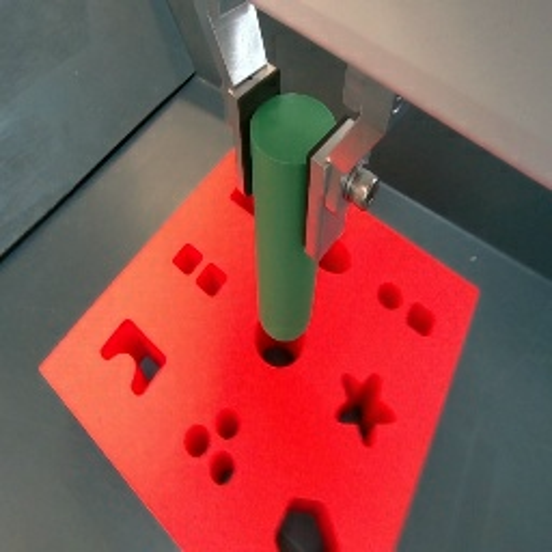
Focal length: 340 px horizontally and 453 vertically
which one is more distant the spot at pixel (106, 229) or the spot at pixel (242, 522)
=> spot at pixel (106, 229)
depth from camera for the spot at pixel (520, 318)
Report lengths in mm. Just the number.
=> 303
Range to the spot at pixel (48, 134)? Report lengths in mm. Just the number.
=> 343
Not the pixel distance, the real one: how far is the spot at pixel (356, 516) from the spot at pixel (402, 128)? Report lengths in mm. Just the number.
=> 268
